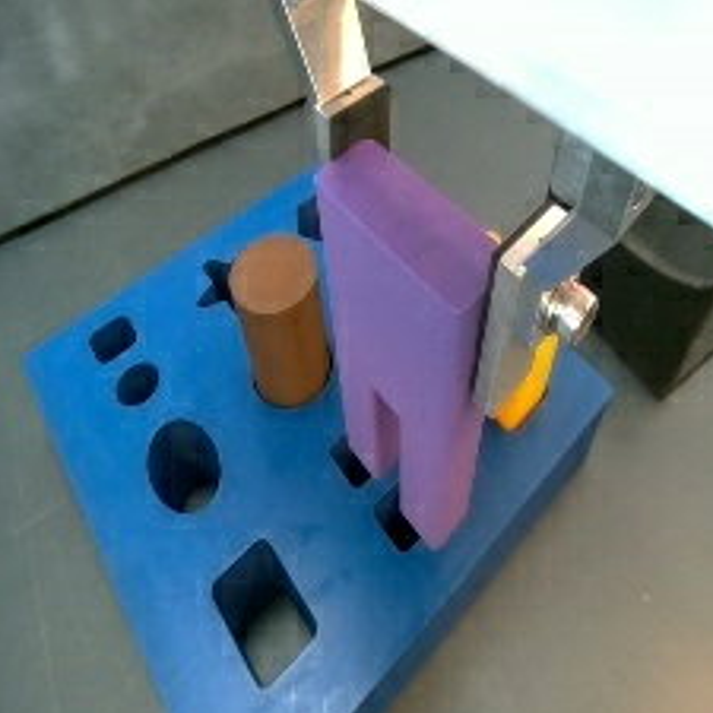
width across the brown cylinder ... 3.6 centimetres
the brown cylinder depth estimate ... 22.0 centimetres
